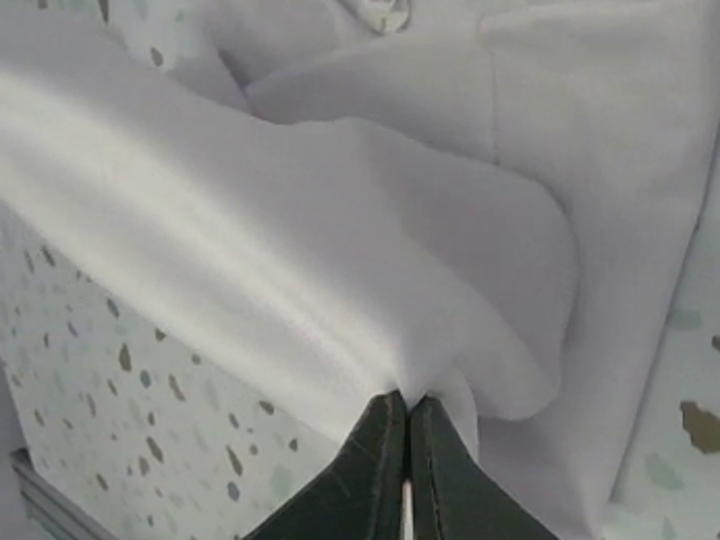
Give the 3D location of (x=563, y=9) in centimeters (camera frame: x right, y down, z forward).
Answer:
(5.7, -7.3, 22.8)

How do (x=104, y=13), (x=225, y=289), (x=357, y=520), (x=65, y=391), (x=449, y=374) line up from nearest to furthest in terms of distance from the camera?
(x=357, y=520), (x=449, y=374), (x=225, y=289), (x=104, y=13), (x=65, y=391)

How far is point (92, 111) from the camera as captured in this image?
19.9 cm

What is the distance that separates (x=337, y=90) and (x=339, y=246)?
0.492ft

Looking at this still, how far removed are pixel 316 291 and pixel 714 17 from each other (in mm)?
124

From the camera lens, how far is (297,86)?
312mm

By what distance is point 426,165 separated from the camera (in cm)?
21.4

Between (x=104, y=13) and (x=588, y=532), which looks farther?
(x=104, y=13)

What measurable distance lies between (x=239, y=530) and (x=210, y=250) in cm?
37.6

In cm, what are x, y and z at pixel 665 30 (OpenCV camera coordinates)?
(7.7, -6.1, 20.4)

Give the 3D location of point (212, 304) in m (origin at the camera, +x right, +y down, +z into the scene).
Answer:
(-0.031, 0.007, 0.174)

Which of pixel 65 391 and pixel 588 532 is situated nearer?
pixel 588 532

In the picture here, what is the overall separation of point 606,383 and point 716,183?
0.234ft

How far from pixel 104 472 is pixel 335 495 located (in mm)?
617

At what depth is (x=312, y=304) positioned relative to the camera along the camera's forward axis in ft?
0.502

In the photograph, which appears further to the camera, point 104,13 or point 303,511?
point 104,13

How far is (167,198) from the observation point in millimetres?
180

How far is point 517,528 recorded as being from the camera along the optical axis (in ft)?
0.269

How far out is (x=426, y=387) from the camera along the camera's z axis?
141 millimetres

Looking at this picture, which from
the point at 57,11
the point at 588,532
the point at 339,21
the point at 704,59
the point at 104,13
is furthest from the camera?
the point at 57,11

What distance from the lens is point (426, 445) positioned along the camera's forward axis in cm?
11.1

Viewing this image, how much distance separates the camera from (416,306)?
151mm

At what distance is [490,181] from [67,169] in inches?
4.27
